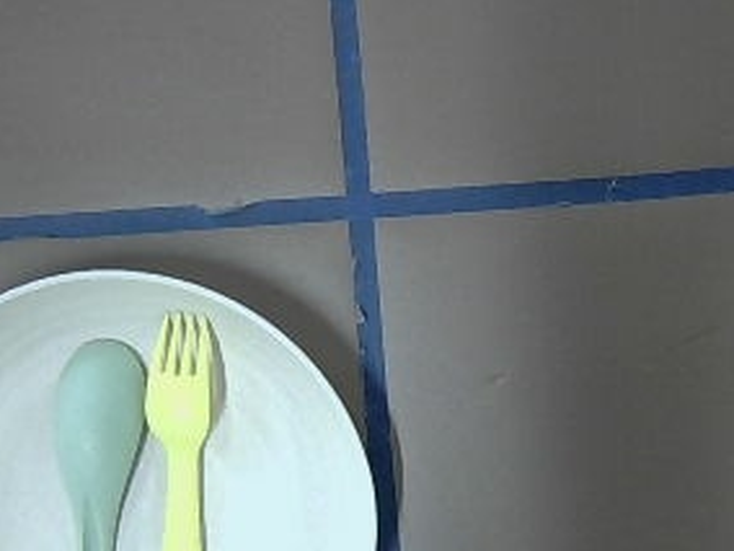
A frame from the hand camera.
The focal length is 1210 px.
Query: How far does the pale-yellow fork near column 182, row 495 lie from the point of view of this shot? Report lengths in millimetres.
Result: ~492 millimetres.
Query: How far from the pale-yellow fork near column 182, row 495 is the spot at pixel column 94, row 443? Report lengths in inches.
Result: ~1.6 inches.
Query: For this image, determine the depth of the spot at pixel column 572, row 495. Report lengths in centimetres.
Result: ~47.7 centimetres.
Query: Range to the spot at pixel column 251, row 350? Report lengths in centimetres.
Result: ~48.6 centimetres.
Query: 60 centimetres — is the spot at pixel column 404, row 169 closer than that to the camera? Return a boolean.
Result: True
